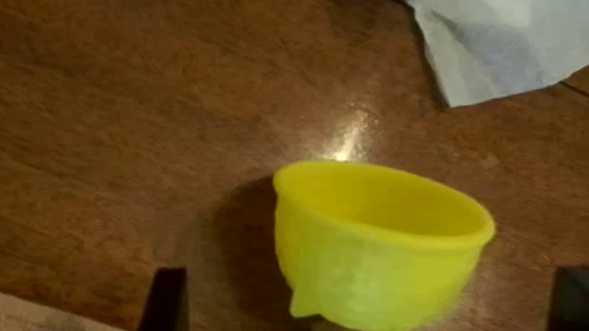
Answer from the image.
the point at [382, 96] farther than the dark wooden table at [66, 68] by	3.8 cm
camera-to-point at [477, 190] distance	24.3 cm
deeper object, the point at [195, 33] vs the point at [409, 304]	the point at [195, 33]
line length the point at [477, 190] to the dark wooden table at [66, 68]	14.4 cm
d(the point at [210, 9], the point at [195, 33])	1.0 cm
